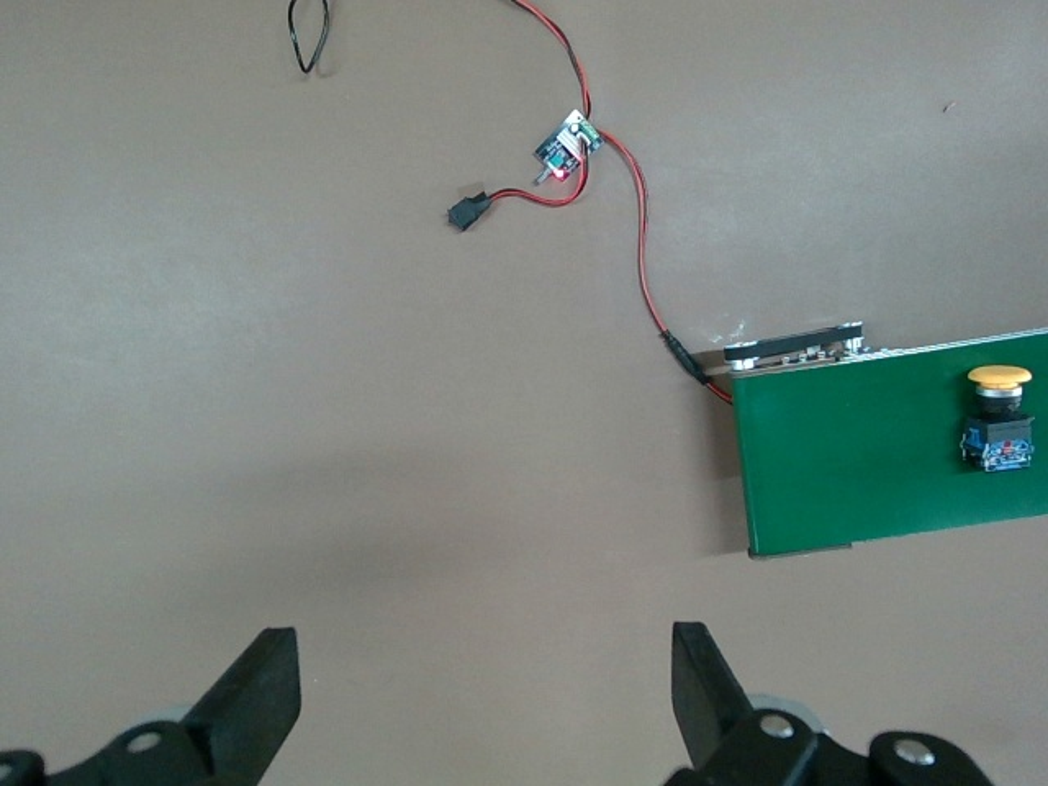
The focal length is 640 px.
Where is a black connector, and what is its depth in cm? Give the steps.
Location: (470, 208)
Opposite edges: (453, 223), (484, 193)
Size in the image = √((484 − 453)² + (223 − 193)²) = 43 px
Real size ≈ 3.7 cm
Depth = focal length × real size ÷ size in the image = 640 × 3.7 ÷ 43 = 55.1 cm
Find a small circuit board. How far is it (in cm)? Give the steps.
Location: (559, 154)
Opposite edges: (542, 171), (590, 125)
Size in the image = √((590 − 542)² + (171 − 125)²) = 66 px
Real size ≈ 5.6 cm
Depth = focal length × real size ÷ size in the image = 640 × 5.6 ÷ 66 = 54.3 cm
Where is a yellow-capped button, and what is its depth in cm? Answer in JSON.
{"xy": [994, 377], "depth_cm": 48.2}
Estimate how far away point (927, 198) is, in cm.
54.4
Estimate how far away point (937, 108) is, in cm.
53.4
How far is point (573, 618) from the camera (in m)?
0.60
